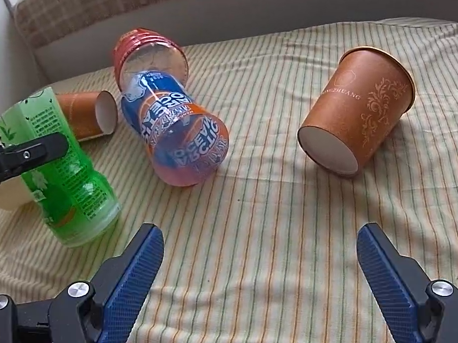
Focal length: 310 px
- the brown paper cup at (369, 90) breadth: 57 millimetres
